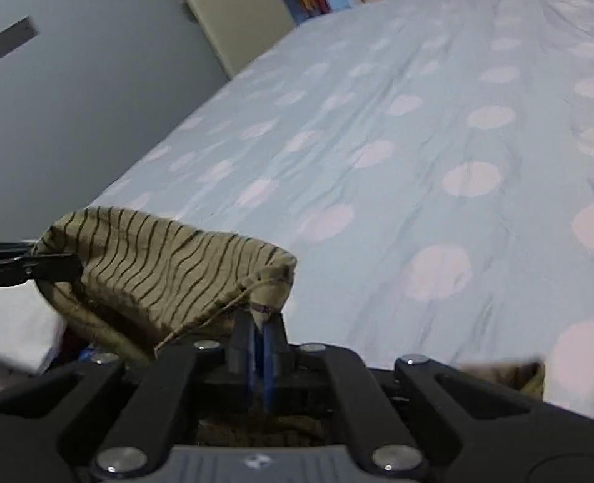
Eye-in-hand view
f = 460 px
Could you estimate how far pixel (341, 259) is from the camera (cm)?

51.2

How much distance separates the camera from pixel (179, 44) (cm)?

218.8

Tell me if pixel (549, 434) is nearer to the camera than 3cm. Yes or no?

no

